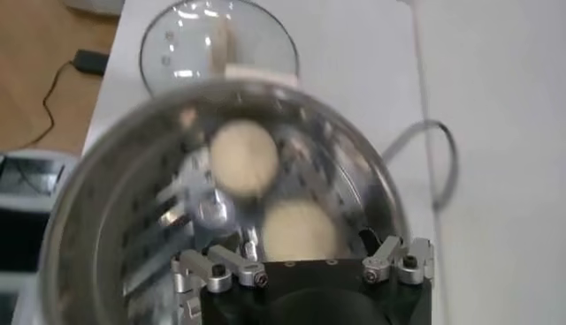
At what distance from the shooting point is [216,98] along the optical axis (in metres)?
0.28

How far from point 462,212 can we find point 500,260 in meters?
0.10

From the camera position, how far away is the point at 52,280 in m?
0.23

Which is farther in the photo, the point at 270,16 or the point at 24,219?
the point at 24,219

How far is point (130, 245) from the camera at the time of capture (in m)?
0.27

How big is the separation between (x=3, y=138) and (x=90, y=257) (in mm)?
1273

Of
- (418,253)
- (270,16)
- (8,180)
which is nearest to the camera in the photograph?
(418,253)

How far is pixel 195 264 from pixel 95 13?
1.63 meters

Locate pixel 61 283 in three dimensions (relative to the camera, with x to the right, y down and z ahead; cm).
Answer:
(-18.3, 9.5, 23.6)

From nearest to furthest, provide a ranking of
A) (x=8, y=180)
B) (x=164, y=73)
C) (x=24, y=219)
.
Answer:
(x=164, y=73) → (x=24, y=219) → (x=8, y=180)

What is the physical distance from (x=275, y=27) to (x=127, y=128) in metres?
0.43

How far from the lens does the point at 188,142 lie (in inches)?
11.24

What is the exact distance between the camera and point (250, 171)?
0.29 metres

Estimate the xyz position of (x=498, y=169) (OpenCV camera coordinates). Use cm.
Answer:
(40.3, 0.2, 54.5)

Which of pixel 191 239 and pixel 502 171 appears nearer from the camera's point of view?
pixel 191 239

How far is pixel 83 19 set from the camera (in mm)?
1318

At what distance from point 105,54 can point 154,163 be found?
1.25m

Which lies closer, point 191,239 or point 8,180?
point 191,239

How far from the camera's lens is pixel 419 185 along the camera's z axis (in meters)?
0.53

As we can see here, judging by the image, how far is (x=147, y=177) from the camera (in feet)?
0.92

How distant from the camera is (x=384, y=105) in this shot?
568 mm

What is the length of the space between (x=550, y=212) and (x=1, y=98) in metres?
1.79

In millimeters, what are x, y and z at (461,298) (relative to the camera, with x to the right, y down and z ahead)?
(288, 215, 472)
